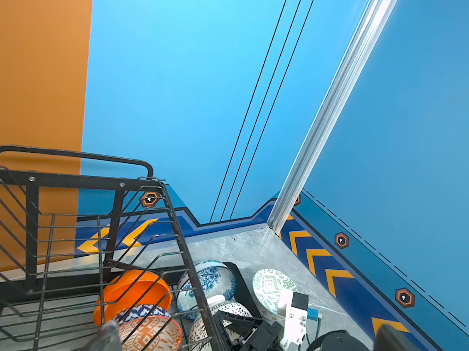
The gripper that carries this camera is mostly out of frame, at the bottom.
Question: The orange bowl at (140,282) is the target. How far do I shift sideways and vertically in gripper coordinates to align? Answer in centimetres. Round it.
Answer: Left: 16 centimetres, down: 21 centimetres

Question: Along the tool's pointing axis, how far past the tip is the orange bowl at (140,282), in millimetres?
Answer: 243 millimetres

